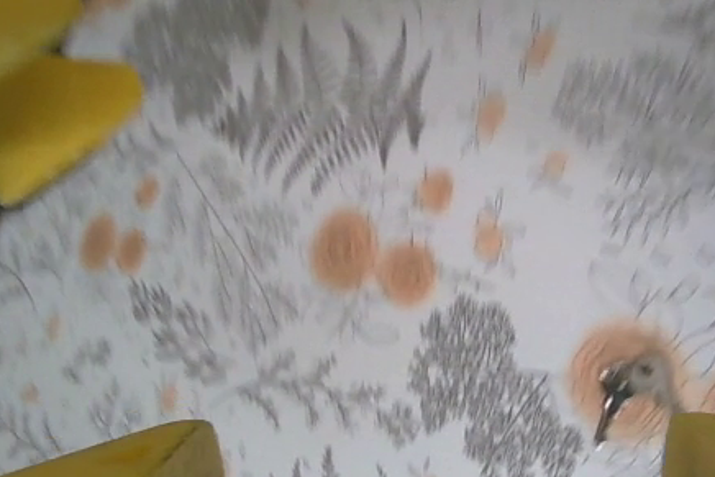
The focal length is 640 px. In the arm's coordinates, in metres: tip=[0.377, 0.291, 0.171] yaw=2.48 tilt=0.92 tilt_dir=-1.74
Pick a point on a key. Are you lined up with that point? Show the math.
Key: at (622, 394)
Spot straight below the gripper: (677, 430)
Error right in the image ≈ -0.018 m
Error up in the image ≈ 0.013 m
Image right, in the arm's axes = (cos(yaw), sin(yaw)) = (cos(2.48), sin(2.48)) = (-0.789, 0.614)
Image up, in the arm's axes = (-sin(yaw), cos(yaw)) = (-0.614, -0.789)
Move = error right * image right + error up * image up = -0.018 * (-0.789, 0.614) + 0.013 * (-0.614, -0.789) = (0.006, -0.021) m
New position = tip + move = (0.377, 0.291) + (0.006, -0.021) = (0.383, 0.270) m
Distance to move = sqrt(0.006^2 + (-0.021)^2) = 0.022 m
Lined up (within 0.02 m)? 0.022 >= 0.02, so no
